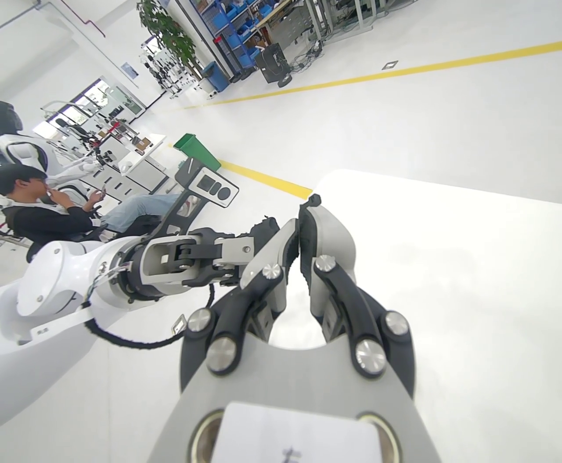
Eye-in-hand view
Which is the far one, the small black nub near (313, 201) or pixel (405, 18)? Pixel (405, 18)
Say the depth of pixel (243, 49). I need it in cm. Roughly 396.5 cm
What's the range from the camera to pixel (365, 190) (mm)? Roughly 465 mm
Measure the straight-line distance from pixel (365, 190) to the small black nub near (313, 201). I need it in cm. Roughly 38.5 cm
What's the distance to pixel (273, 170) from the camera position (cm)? Roughly 194.0 cm
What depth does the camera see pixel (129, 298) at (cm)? Roughly 18.5 cm
